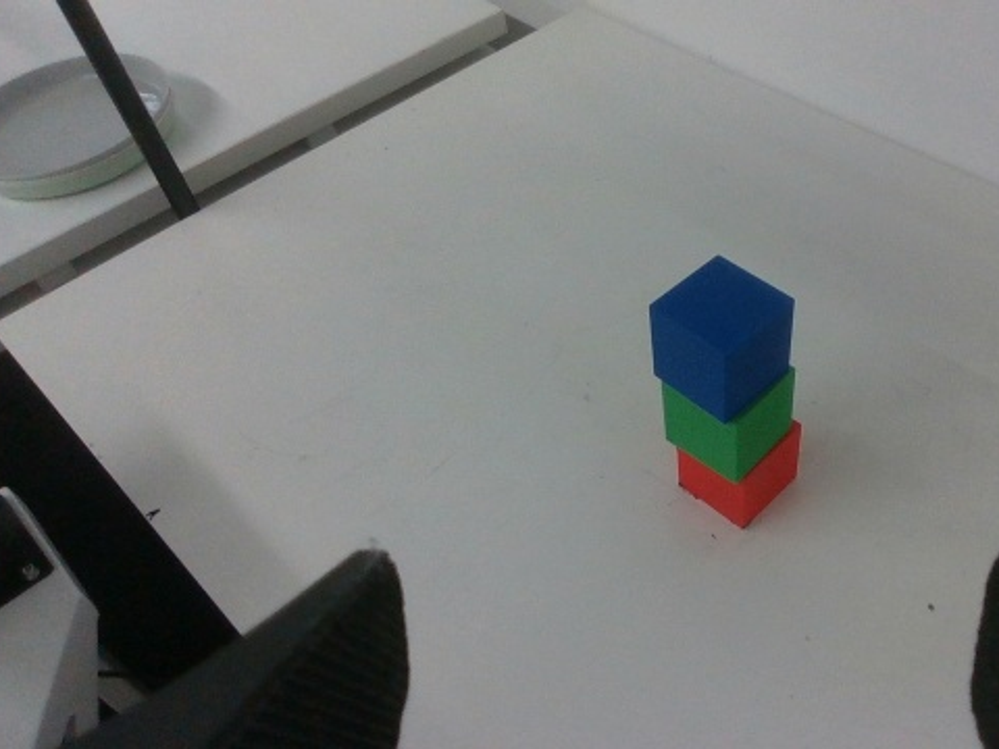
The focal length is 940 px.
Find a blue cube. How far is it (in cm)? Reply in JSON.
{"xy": [719, 321], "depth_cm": 43.9}
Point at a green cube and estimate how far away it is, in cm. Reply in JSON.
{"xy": [733, 444], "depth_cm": 47.5}
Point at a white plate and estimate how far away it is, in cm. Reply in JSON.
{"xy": [53, 144], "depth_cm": 80.7}
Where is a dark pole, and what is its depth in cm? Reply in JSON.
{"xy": [113, 80], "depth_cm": 64.8}
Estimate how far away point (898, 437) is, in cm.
57.4
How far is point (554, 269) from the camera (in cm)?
69.1
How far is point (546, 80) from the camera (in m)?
0.869
